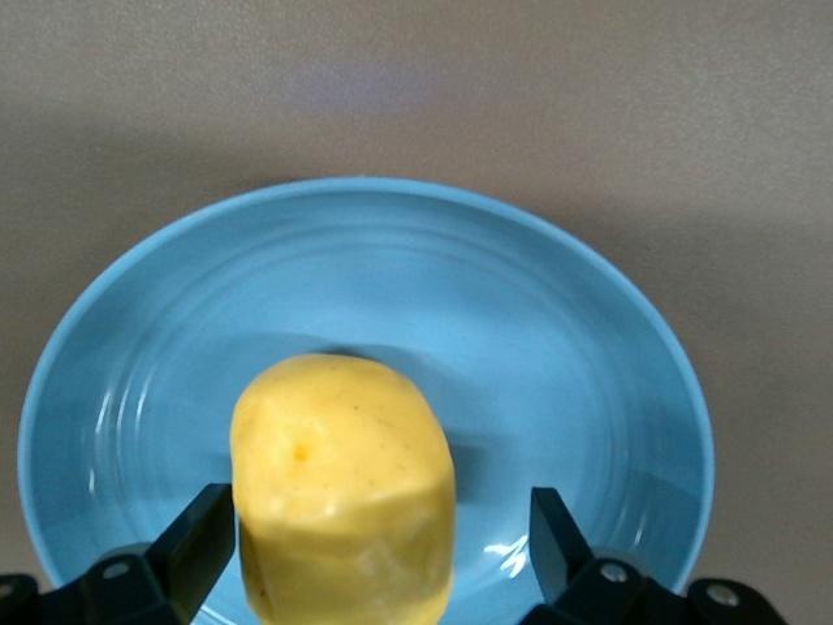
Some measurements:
Operator: In the left-right direction, how far is the blue plate at (556,380) from the fingers (cm)? Reply in plain English.
Robot: The lateral shift required before the jaws line up with the blue plate at (556,380) is 5.2 cm right.
Operator: My fingers need to get to the yellow potato at (342,468). Left or right, up or down, forward or back, by how much each (cm)? Reply in plain English.
Robot: The gripper-frame move from the fingertips to the yellow potato at (342,468) is 0.8 cm left, 2.8 cm up and 4.1 cm back.
